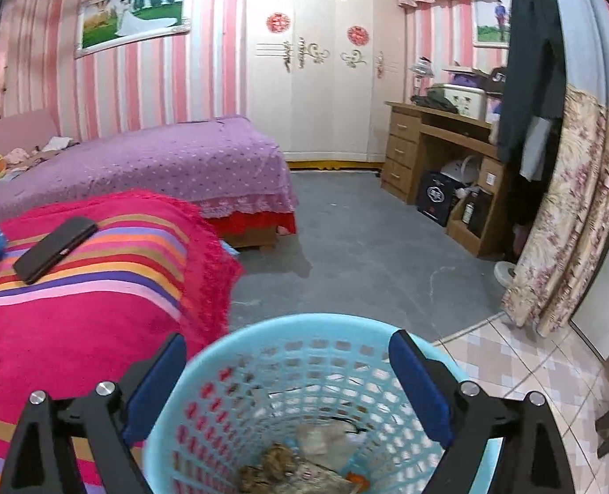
In the real scene, pixel (x=166, y=121) and pixel (x=234, y=54) are separated by 3 feet, point to point.
The z-distance from the camera to pixel (x=342, y=74) is 7 feet.
The range from the camera to pixel (x=234, y=54) is 7 feet.
